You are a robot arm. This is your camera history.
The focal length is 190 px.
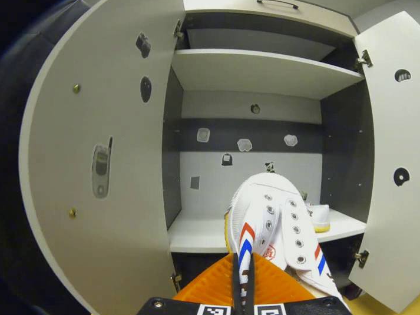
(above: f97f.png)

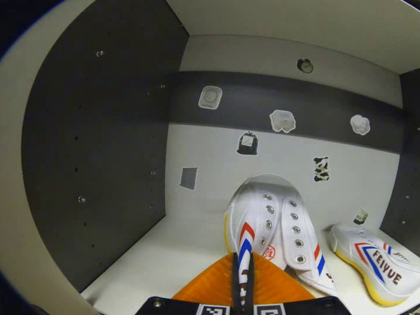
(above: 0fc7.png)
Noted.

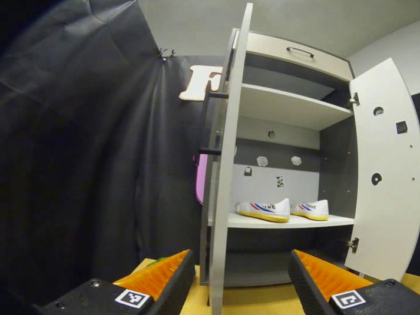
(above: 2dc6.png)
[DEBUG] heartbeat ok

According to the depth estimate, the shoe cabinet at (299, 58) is 55.1 centimetres from the camera.
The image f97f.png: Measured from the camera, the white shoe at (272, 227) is 15.8 centimetres away.
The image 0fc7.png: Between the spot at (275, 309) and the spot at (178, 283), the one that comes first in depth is the spot at (275, 309).
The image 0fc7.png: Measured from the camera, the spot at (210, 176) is 33.1 centimetres away.
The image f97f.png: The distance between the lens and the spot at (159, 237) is 27.4 centimetres.
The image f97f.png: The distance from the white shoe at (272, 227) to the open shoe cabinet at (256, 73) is 43.2 centimetres.
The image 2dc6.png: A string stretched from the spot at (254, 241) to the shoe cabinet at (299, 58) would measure 83.8 centimetres.
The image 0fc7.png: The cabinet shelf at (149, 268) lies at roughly 19.9 centimetres from the camera.
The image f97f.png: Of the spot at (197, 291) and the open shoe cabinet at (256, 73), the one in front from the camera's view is the spot at (197, 291).
